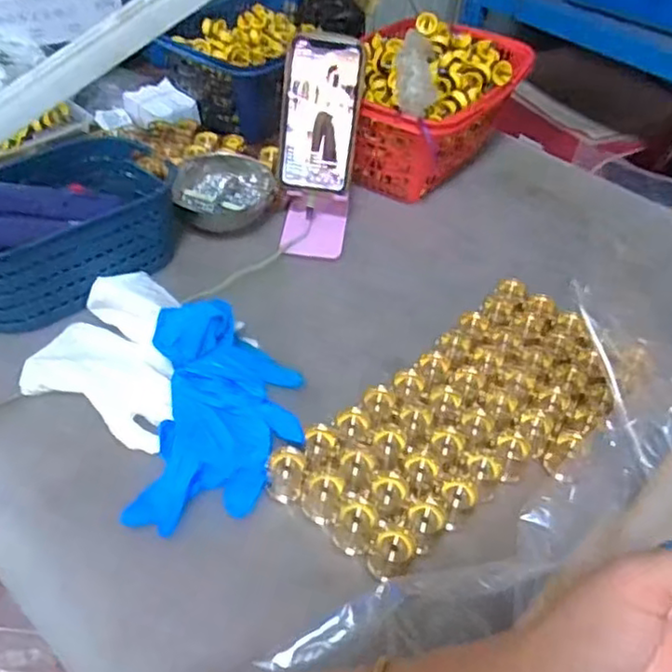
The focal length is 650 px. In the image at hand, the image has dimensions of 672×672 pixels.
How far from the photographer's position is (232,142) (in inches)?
30.78

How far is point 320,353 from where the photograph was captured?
0.607m

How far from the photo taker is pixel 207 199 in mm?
697

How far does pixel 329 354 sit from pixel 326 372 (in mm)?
27

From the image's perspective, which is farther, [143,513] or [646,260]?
[646,260]

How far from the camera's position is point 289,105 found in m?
0.652

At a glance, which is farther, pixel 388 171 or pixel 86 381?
pixel 388 171

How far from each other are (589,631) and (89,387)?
1.341 ft

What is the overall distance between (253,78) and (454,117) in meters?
0.256

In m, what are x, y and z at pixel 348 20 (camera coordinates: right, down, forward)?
(0.016, -0.400, 0.822)

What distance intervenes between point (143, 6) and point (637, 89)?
1.268 m

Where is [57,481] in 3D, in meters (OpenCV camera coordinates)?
(-0.203, 0.106, 0.471)

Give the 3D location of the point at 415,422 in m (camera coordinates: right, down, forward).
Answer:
(0.063, 0.068, 0.514)

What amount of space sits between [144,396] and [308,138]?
1.031 feet

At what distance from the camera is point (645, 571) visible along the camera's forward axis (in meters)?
0.250

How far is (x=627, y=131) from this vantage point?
1.524m

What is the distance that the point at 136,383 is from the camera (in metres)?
0.526

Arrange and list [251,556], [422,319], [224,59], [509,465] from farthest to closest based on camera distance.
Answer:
1. [224,59]
2. [422,319]
3. [509,465]
4. [251,556]

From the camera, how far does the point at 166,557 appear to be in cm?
44.1

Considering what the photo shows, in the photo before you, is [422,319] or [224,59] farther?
[224,59]

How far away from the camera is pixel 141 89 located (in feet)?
2.740

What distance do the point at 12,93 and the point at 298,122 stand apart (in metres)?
0.269

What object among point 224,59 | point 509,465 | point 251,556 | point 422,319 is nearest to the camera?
point 251,556
